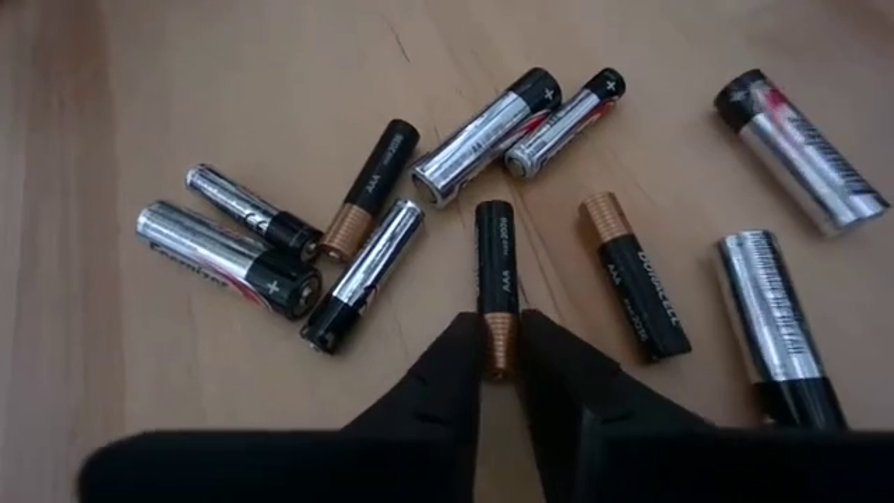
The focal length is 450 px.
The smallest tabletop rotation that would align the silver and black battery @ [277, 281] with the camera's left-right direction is 25°.
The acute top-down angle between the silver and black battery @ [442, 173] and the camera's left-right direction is 43°.
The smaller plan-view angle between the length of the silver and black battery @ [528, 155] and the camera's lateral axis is 43°.
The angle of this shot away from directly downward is 24°.
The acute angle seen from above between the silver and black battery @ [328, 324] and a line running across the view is 58°.
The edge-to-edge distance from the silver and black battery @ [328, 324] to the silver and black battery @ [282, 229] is 0.011 meters.
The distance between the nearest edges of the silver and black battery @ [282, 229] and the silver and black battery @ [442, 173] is 0.027 meters.
